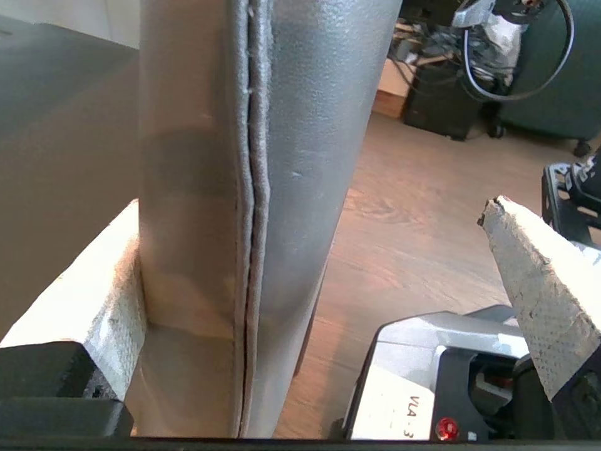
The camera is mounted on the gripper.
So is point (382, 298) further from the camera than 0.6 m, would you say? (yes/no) yes
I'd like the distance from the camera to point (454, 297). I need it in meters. 1.067
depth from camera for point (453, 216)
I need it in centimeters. 133.3
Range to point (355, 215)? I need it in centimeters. 126.1
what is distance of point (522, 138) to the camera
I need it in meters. 1.860
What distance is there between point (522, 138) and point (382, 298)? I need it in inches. 50.9
